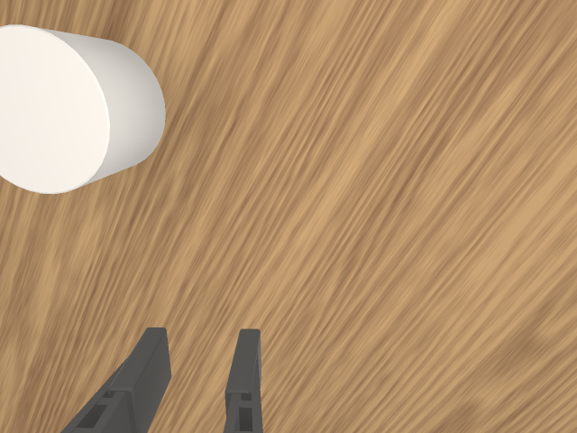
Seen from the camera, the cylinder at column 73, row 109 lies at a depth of 11.8 centimetres.
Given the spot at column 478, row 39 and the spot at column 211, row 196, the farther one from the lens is the spot at column 211, row 196.
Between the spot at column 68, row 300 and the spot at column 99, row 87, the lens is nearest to the spot at column 99, row 87.
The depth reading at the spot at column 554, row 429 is 17.7 centimetres.
